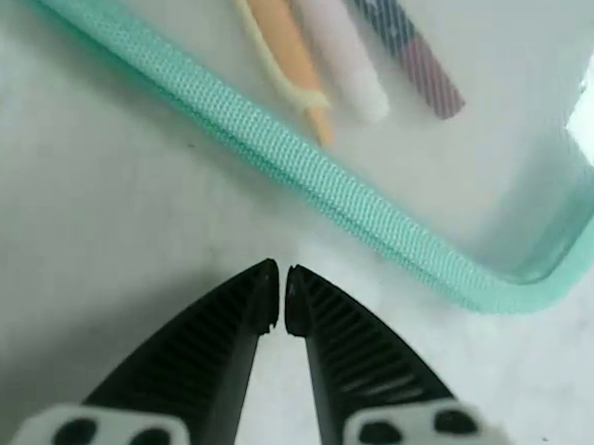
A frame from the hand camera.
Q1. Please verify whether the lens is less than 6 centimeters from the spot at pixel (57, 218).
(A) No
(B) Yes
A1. A

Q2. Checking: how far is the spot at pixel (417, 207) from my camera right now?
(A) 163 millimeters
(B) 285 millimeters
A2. A

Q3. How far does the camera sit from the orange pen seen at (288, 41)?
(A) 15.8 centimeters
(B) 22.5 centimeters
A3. A

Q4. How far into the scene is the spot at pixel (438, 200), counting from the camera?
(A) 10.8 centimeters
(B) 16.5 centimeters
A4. B

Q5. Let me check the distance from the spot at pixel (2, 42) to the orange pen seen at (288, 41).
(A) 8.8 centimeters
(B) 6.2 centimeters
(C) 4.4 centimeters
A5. A

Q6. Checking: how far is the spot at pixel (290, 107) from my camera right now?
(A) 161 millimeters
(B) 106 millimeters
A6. A

